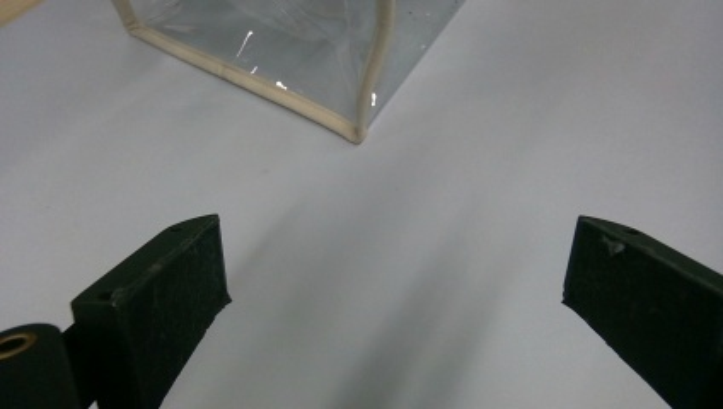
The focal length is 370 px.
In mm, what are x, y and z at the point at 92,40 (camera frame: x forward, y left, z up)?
(286, 210, 129)

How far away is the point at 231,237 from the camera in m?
0.215

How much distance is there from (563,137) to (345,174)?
0.147 m

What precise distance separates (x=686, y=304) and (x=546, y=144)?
197 millimetres

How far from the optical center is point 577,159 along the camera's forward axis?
0.237 meters

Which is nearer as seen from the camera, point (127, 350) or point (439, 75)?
point (127, 350)

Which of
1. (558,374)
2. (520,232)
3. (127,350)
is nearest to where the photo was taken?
(127,350)

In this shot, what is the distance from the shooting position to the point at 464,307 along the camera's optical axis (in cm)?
19.7

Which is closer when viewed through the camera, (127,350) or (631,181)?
(127,350)

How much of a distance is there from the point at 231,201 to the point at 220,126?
0.058 m

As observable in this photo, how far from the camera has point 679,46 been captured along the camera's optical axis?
27.9cm

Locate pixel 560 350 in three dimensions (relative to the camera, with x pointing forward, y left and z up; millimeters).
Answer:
(188, -101, -74)

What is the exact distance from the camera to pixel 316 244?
0.213 m

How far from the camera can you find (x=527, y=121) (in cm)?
25.0

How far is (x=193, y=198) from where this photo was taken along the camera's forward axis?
22.6cm

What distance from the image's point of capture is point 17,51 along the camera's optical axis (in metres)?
0.282

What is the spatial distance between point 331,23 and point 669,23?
10.49 inches

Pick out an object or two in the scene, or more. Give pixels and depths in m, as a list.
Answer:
- bag (341, 77): 0.265 m
